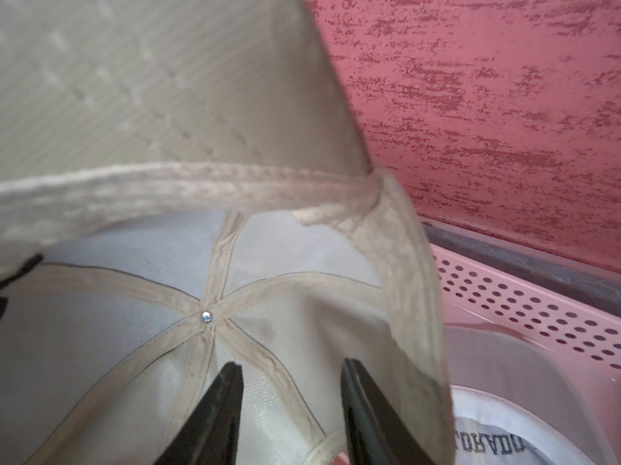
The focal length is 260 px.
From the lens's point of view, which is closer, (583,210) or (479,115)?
(479,115)

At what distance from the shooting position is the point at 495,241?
1.437ft

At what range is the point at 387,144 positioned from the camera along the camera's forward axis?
429 millimetres

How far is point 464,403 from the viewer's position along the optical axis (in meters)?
0.290

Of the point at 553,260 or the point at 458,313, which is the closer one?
the point at 458,313

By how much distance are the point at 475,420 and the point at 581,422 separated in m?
0.080

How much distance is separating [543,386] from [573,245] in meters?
0.236

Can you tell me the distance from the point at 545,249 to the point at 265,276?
18.16 inches

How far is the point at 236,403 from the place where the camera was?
79mm

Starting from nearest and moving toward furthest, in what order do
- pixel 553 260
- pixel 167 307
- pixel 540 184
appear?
pixel 167 307 < pixel 540 184 < pixel 553 260

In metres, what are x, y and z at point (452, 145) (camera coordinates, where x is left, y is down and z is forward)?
(-0.198, -0.115, 0.386)

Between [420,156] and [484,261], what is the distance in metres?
0.174

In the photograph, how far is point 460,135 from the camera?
14.66 inches

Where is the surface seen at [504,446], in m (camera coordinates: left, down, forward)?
(-0.189, 0.197, 0.280)

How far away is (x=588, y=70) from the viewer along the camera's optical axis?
277mm

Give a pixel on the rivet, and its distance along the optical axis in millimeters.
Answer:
(206, 316), 208 millimeters

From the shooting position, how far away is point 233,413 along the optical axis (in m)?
0.076

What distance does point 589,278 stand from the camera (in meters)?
0.387
